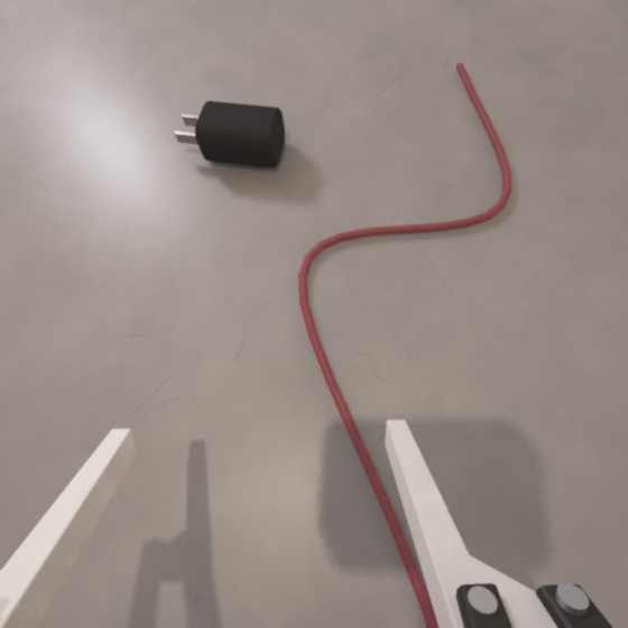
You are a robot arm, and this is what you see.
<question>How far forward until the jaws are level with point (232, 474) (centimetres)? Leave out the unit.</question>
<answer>3.4</answer>
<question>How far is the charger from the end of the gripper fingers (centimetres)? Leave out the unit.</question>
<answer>15.8</answer>
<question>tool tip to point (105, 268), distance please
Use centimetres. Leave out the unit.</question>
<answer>14.0</answer>
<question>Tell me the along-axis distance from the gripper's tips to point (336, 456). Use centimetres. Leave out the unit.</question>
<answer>3.6</answer>
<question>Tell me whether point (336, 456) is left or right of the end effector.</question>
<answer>right</answer>
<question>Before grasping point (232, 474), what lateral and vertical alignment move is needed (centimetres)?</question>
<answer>left: 1.7; down: 4.4</answer>
